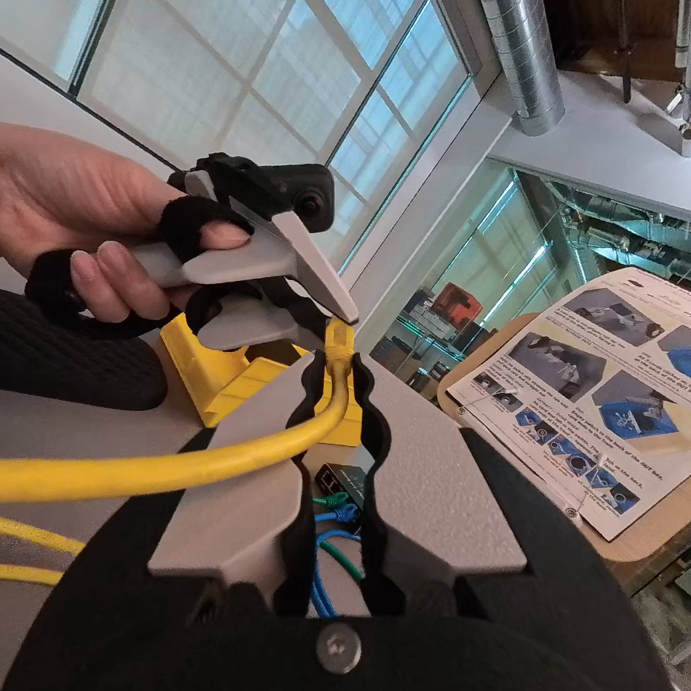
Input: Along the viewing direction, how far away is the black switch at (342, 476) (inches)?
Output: 15.9
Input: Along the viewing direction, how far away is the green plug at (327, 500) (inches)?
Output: 14.2
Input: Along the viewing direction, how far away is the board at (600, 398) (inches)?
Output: 20.2
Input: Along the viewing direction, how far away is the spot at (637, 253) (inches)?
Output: 156.5
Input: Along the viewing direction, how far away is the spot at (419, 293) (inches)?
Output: 158.7
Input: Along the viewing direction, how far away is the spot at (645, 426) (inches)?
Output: 18.6
